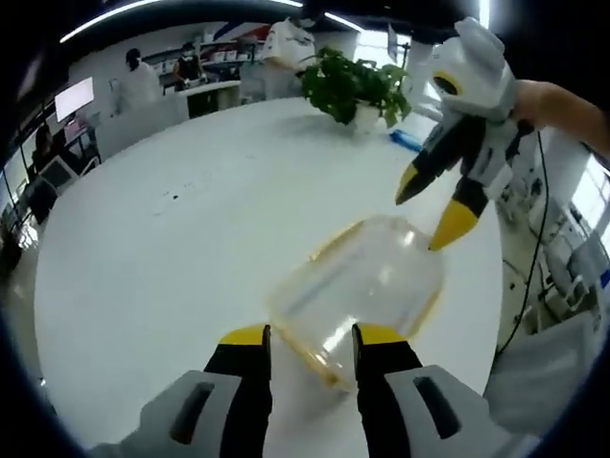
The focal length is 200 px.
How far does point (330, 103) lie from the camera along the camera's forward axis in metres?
0.548

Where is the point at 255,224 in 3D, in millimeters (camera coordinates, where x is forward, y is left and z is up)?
(302, 75, 7)

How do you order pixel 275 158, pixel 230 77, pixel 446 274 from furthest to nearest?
pixel 230 77, pixel 275 158, pixel 446 274

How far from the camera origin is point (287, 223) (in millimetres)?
308

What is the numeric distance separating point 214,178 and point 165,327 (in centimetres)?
30.6

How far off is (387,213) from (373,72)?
1.512 ft

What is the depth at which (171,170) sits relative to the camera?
1.358ft

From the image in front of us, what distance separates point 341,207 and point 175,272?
280 mm

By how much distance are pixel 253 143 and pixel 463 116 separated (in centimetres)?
50.3

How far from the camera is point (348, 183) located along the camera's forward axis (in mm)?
397

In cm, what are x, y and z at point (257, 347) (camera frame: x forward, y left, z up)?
(8.5, 2.3, -5.7)

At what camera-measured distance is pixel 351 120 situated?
0.560m

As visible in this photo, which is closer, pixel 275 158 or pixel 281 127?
pixel 275 158

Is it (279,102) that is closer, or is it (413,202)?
(413,202)

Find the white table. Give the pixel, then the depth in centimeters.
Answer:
[191, 249], 26.0 centimeters

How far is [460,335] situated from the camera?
0.182 metres

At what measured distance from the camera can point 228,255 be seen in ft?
0.847

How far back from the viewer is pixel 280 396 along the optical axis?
14.6 centimetres
